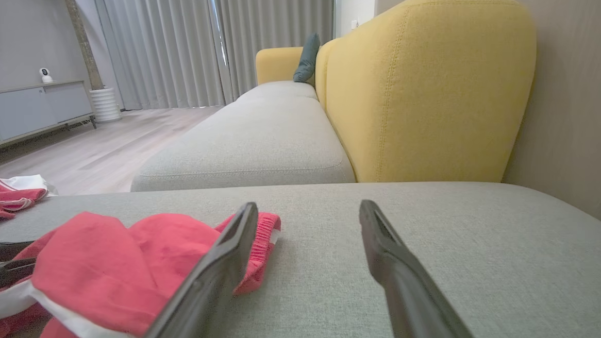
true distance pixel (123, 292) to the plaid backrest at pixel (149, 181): Not visible
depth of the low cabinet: 206 cm
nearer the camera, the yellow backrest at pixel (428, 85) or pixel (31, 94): The yellow backrest at pixel (428, 85)
